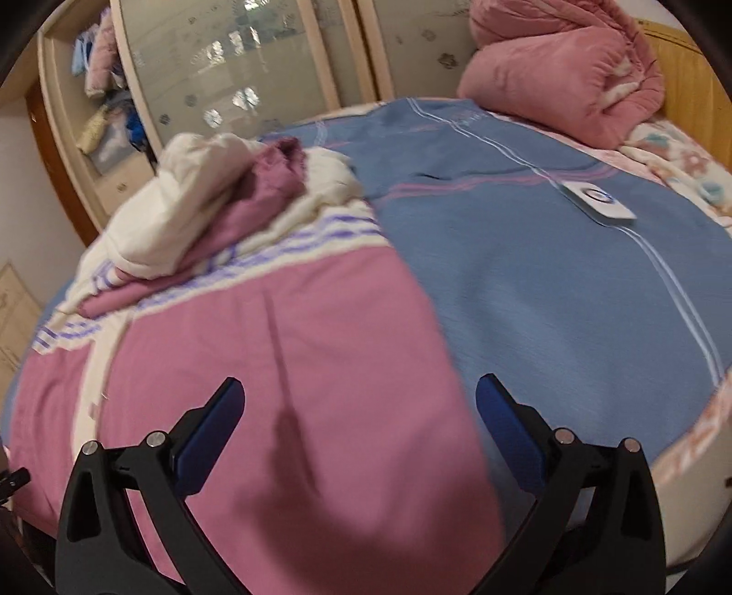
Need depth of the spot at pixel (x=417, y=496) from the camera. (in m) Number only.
0.096
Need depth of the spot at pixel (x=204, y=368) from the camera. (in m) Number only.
0.166
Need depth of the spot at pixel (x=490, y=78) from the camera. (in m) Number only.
0.545
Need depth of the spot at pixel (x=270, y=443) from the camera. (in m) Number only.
0.126
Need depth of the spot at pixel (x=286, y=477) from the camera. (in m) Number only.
0.113
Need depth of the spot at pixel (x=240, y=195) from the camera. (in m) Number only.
0.268
